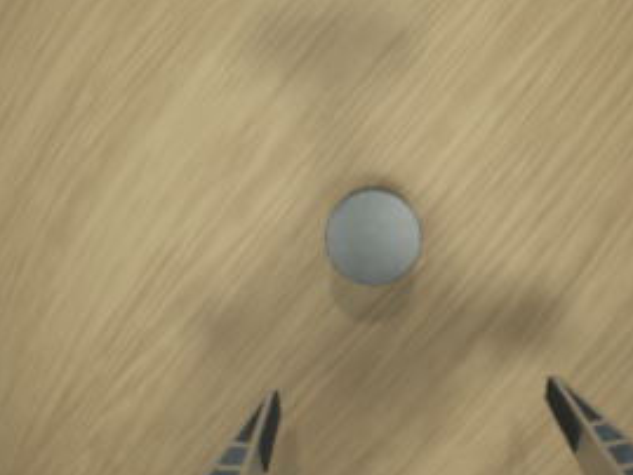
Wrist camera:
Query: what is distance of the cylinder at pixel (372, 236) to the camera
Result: 16.3 centimeters
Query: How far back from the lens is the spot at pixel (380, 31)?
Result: 17.7 centimeters
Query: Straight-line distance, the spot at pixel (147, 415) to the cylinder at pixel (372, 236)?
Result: 12.9 centimeters
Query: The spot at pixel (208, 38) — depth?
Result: 18.4 centimeters
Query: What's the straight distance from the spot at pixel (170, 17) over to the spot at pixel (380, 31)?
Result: 8.1 centimeters
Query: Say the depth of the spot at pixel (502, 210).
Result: 18.2 centimeters
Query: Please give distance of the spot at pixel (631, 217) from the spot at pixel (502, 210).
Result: 5.4 centimeters
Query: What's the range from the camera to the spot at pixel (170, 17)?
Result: 18.5 centimeters
